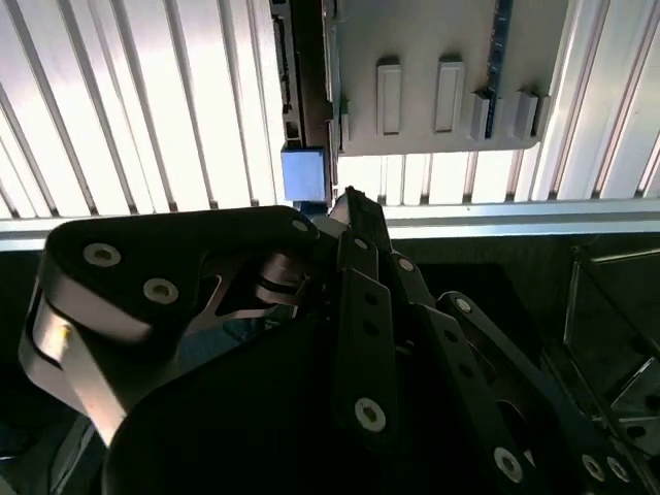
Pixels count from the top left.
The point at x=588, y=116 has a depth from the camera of 33.5 cm.
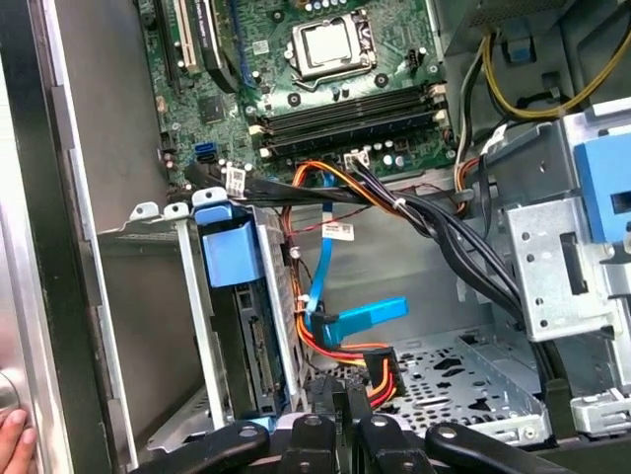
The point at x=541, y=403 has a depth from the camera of 17.8 cm.
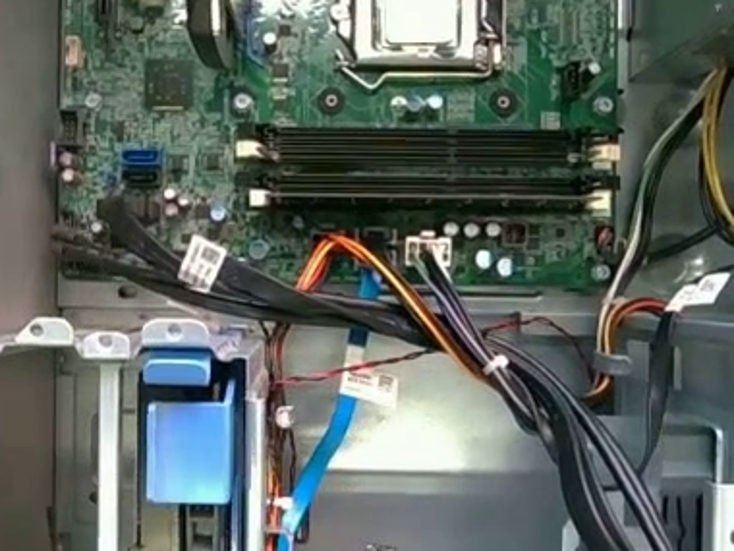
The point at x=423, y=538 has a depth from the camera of 35.5 cm.
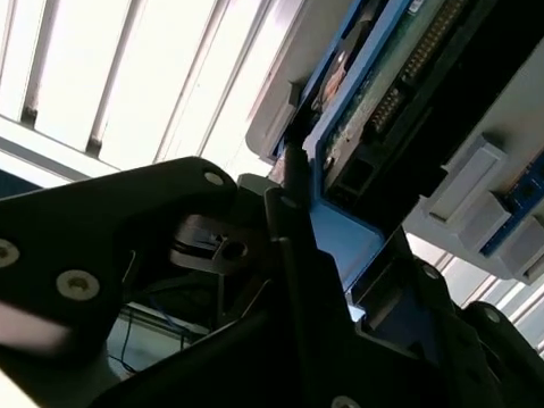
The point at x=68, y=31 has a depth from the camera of 25.5 cm.
